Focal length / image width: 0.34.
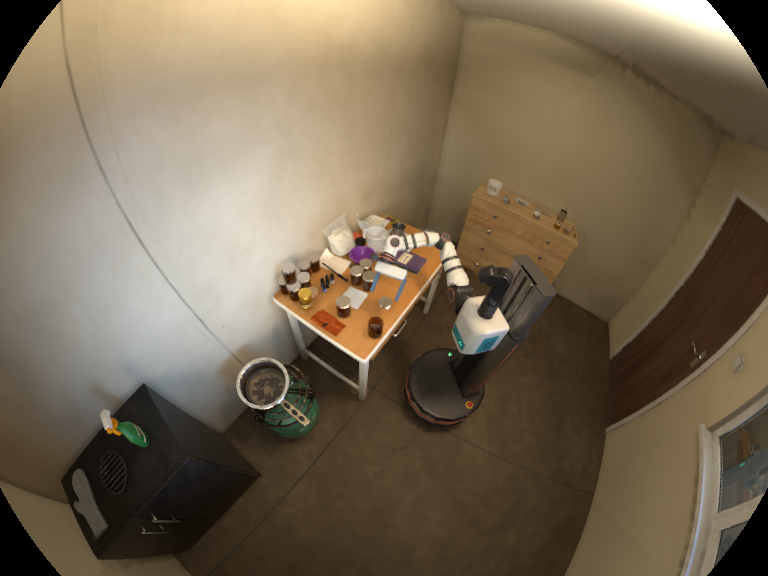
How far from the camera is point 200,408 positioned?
1048mm

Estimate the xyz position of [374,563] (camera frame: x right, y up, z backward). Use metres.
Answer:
(-0.052, -1.516, -0.857)

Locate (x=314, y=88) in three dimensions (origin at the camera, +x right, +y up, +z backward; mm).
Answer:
(-287, 825, -832)

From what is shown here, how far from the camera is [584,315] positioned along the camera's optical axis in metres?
2.283

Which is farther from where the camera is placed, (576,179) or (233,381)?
(576,179)

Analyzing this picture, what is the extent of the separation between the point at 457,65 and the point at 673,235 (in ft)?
8.428

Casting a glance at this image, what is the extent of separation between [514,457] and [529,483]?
23.2 centimetres

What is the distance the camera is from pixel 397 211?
2123mm

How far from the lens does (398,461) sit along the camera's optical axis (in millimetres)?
1326

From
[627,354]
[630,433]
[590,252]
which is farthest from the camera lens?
[590,252]

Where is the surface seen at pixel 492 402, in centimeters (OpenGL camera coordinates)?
(77.2, -81.5, -162.4)

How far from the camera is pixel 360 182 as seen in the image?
58.08 inches

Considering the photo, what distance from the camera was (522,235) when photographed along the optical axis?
1.971 meters

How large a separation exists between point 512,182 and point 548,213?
450 millimetres

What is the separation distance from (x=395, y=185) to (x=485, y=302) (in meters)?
1.295

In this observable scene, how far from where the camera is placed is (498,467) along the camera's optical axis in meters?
1.292

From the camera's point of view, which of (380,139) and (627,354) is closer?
(380,139)

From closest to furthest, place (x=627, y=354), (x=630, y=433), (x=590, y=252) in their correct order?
(x=630, y=433), (x=627, y=354), (x=590, y=252)

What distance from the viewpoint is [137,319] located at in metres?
0.619

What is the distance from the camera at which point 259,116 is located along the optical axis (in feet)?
2.352

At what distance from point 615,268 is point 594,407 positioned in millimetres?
1378

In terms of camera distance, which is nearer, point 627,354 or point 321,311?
point 321,311

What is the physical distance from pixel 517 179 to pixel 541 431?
215.8 centimetres
